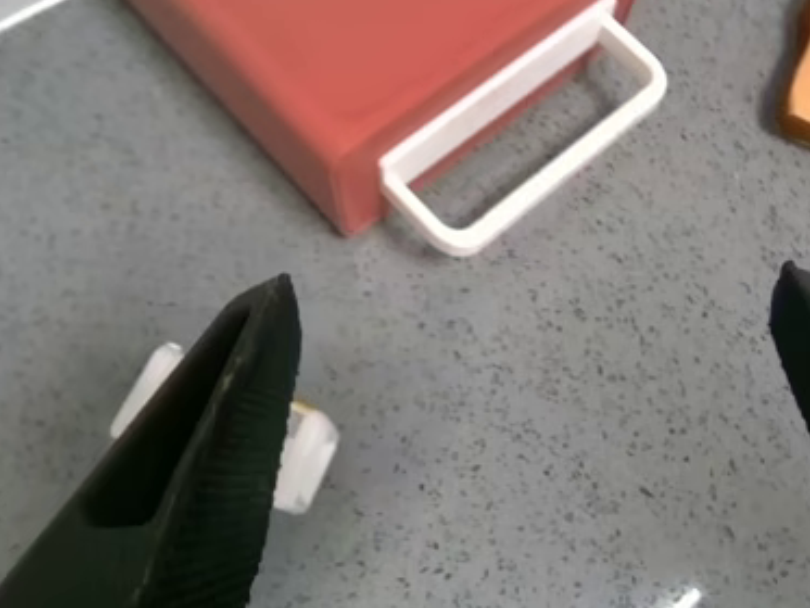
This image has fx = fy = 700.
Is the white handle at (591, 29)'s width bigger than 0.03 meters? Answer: Yes.
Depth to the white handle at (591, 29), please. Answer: 0.35 meters.
